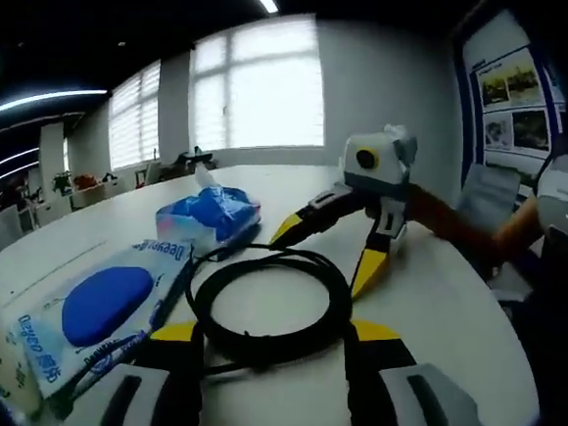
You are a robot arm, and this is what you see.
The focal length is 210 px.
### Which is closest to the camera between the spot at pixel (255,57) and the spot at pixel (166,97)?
Looking at the spot at pixel (255,57) and the spot at pixel (166,97), what sits nearer the lens is the spot at pixel (255,57).

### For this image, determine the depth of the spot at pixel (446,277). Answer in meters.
The distance between the camera and the spot at pixel (446,277) comes out to 0.17 m.

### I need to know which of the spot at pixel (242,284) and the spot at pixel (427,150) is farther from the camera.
Between the spot at pixel (242,284) and the spot at pixel (427,150), the more distant from the lens is the spot at pixel (427,150).

